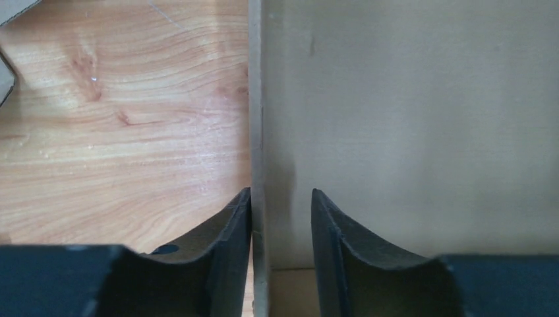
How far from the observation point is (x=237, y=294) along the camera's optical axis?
103 millimetres

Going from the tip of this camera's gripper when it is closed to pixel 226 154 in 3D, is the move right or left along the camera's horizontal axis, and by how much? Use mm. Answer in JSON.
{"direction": "left", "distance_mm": 34}

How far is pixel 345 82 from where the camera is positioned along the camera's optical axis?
170 millimetres

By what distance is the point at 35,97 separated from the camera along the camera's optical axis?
0.159m

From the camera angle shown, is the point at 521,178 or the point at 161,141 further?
the point at 521,178

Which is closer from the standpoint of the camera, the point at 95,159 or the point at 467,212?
the point at 95,159

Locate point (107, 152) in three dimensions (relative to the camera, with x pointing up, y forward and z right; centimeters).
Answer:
(0.5, 16.8, -10.6)

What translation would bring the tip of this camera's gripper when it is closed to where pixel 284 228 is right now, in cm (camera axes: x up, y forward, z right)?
(-2.6, 3.5, 0.1)

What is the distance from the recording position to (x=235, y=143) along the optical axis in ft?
0.566

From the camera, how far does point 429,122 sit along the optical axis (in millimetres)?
178

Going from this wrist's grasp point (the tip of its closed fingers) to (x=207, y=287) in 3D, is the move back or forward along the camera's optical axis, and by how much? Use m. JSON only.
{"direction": "back", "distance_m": 0.086}

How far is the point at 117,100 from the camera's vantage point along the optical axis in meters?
0.162

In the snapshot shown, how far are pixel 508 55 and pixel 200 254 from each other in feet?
0.682

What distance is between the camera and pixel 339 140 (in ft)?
0.582

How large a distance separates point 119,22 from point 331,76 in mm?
121

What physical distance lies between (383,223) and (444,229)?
4.4 centimetres

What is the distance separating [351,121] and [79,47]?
0.160 meters

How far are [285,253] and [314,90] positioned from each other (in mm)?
105

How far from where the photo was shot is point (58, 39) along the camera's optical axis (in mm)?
153

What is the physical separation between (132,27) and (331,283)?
6.41 inches

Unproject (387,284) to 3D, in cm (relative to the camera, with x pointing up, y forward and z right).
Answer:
(-2.0, 4.6, 1.7)

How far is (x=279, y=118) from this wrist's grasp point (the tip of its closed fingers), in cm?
4.9

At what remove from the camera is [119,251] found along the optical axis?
0.117 ft

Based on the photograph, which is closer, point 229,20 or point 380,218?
point 229,20

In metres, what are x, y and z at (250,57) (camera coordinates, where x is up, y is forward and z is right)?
(0.056, 0.152, -0.018)
